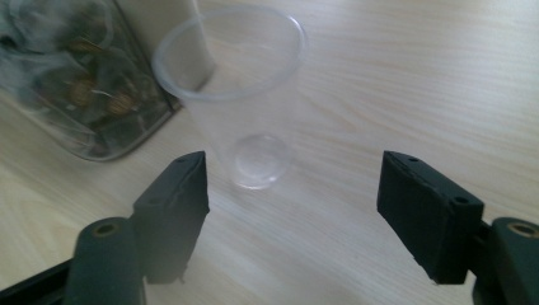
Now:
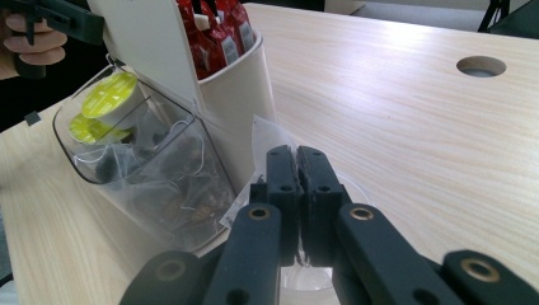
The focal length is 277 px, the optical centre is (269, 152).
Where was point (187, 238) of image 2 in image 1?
[109, 137]
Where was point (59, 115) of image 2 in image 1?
out of view
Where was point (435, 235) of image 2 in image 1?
[361, 101]
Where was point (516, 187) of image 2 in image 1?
[424, 55]
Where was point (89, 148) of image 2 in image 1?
out of view
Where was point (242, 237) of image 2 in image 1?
on the gripper
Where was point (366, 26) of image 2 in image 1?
out of view
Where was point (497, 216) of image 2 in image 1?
[411, 79]
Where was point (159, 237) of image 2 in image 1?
[73, 137]
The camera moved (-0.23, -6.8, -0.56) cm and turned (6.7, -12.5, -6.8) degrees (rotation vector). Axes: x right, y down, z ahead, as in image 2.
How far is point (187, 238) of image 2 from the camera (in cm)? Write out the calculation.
Match in image 1: (109, 137)
Lens distortion: small
Without the rotation = (109, 137) rotated by (-6.7, 12.5, 6.8) degrees = (183, 156)
Parallax in y = 156 − 238 = -82 px
Pixels from centre = 156 − 152 = 4 px
Depth = (focal length × move down − pixels from centre × move ahead) ÷ parallax = (277 × (-6.8) − 4 × (-0.56)) ÷ (-82) = (-1883.6 − (-2.24)) ÷ (-82) = -1881.36 ÷ (-82) = 22.9 cm
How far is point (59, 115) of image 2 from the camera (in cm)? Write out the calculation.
Match in image 1: out of view, so can't triangulate
Depth ≈ 23.9 cm
